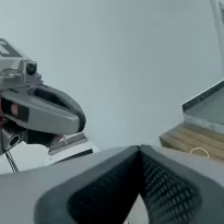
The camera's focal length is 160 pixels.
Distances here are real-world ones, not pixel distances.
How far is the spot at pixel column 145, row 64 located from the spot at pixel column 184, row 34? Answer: 59 cm
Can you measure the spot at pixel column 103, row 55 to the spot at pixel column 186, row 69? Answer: 90 cm
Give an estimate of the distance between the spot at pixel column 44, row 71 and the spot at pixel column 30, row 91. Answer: 100 cm
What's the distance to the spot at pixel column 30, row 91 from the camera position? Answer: 25 cm
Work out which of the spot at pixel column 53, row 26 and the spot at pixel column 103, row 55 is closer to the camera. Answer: The spot at pixel column 53, row 26
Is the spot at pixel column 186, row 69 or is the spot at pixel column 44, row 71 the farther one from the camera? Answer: The spot at pixel column 186, row 69
